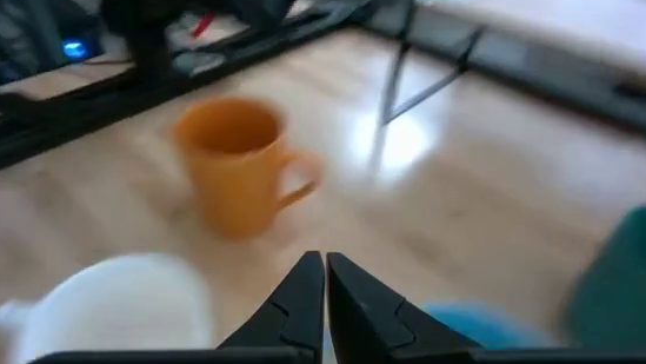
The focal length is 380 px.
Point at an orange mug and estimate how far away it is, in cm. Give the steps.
Pixel: (226, 132)
Endpoints: (192, 106), (278, 210)
Span in the image = sqrt((278 - 192)^2 + (210 - 106)^2) = 135 px
Real span: about 11.0 cm
Depth = focal length * real span / span in the image = 380 * 11.0 / 135 = 31.0 cm
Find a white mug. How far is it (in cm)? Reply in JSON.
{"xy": [132, 304], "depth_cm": 22.1}
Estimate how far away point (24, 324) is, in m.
0.181
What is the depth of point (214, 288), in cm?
30.3
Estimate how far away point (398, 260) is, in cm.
32.6
